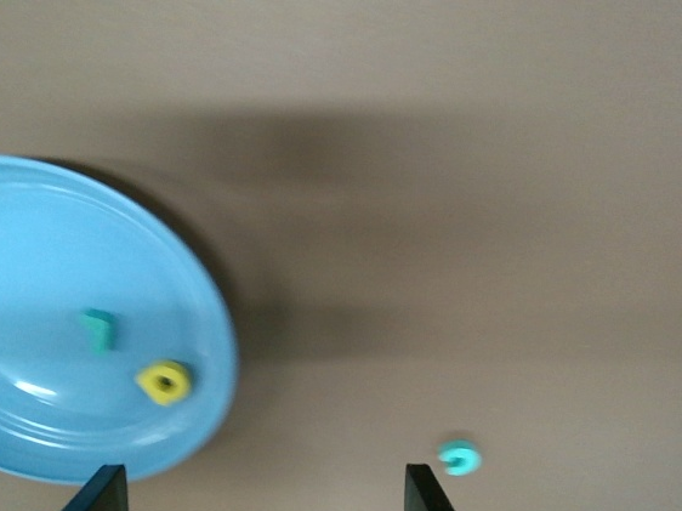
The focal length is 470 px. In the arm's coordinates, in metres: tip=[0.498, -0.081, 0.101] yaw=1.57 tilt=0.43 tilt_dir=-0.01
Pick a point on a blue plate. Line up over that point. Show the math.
Blue plate: pixel (20, 243)
Going straight down, the gripper lands at: (278, 310)
Gap right in the picture ~ -0.130 m
Gap up in the picture ~ 0.045 m
Picture right, in the arm's axes = (cos(yaw), sin(yaw)) = (cos(1.57), sin(1.57)) = (0.001, 1.000)
Picture up, in the arm's axes = (-sin(yaw), cos(yaw)) = (-1.000, 0.001)
Move = gap right * picture right + gap up * picture up = -0.130 * (0.001, 1.000) + 0.045 * (-1.000, 0.001) = (-0.045, -0.130) m
New position = tip + move = (0.498, -0.081) + (-0.045, -0.130) = (0.453, -0.211) m
Distance to move = sqrt((-0.045)**2 + (-0.130)**2) = 0.138 m
Lined up before the move (within 0.02 m)? 0.138 >= 0.02, so no
